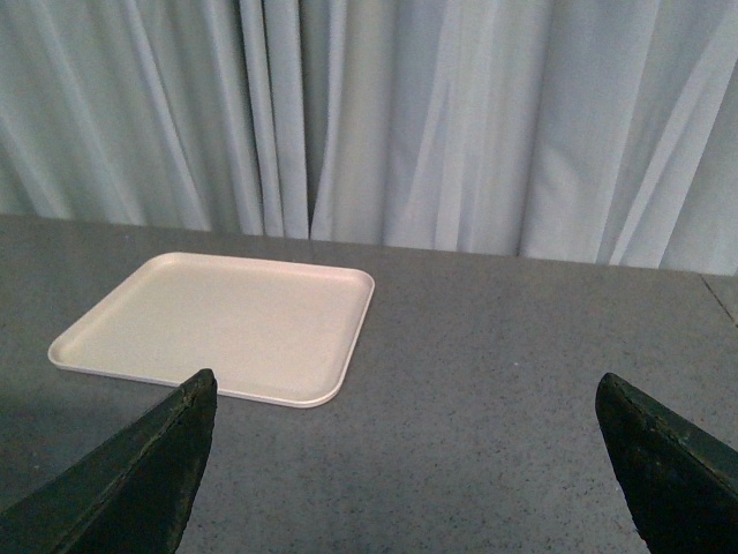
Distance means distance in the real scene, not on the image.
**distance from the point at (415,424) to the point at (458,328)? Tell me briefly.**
approx 14.3 centimetres

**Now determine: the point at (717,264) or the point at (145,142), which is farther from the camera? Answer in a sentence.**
The point at (145,142) is farther.

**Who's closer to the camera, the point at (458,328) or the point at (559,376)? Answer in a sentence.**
The point at (559,376) is nearer.

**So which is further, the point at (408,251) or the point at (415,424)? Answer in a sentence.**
The point at (408,251) sits farther back.

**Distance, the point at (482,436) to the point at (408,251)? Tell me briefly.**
Around 33.0 centimetres.

